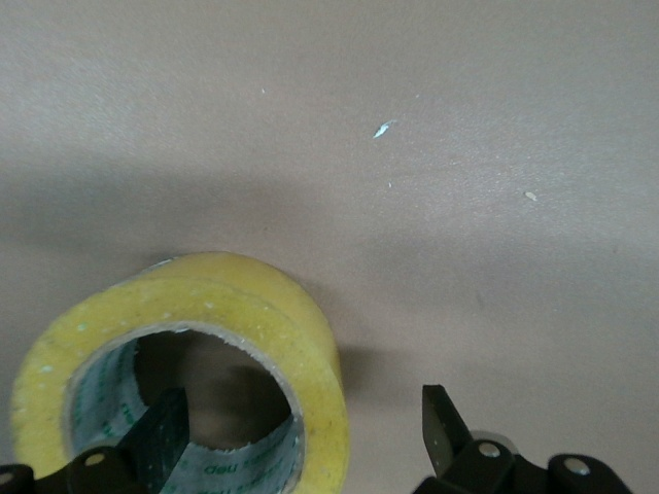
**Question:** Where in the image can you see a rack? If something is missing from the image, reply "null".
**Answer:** null

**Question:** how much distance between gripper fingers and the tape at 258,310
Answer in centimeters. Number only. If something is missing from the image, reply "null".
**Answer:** 6

